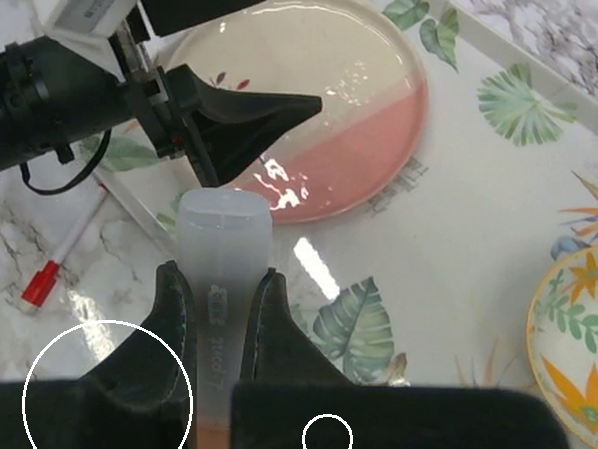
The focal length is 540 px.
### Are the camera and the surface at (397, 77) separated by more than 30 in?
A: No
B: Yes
A

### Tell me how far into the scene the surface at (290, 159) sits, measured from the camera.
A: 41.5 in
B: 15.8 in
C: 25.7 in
B

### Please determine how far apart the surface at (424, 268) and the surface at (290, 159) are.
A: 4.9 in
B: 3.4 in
A

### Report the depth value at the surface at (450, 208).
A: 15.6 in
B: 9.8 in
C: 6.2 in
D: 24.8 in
A

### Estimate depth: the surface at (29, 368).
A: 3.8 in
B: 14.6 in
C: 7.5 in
B

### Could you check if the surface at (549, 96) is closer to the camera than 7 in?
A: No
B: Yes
A

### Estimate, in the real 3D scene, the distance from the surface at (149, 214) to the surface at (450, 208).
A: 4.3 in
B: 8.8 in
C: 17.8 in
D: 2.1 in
B

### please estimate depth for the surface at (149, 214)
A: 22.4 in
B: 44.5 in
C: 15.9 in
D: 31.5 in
C

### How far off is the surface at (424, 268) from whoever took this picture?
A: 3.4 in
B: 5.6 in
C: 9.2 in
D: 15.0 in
D

